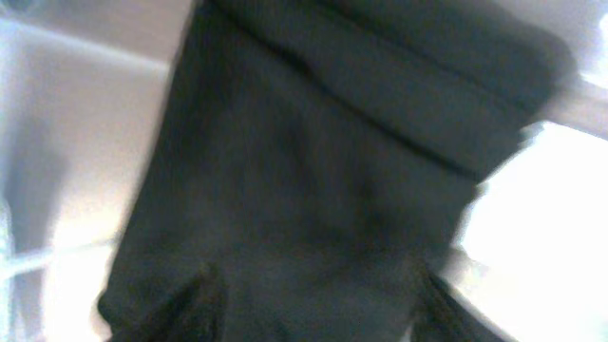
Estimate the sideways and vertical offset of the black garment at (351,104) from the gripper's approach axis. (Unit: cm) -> 2.5 right and 3.7 up
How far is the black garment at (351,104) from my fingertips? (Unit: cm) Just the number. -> 9.3
